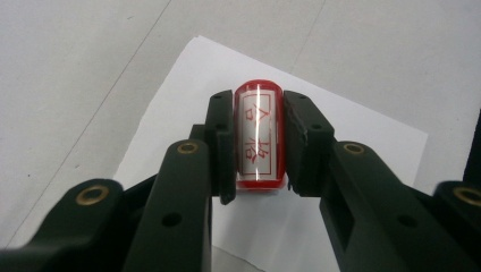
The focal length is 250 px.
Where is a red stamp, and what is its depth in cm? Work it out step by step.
Location: (258, 136)
Opposite edges: (257, 79), (261, 189)
Span in pixels = √((261 − 257)² + (189 − 79)²) = 110 px
Real span ≈ 4.8 cm
Distance from the camera = focal length × real span ÷ span in pixels = 250 × 4.8 ÷ 110 = 10.9 cm
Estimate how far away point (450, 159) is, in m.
0.13
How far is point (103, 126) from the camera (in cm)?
13.9
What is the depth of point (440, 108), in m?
0.14
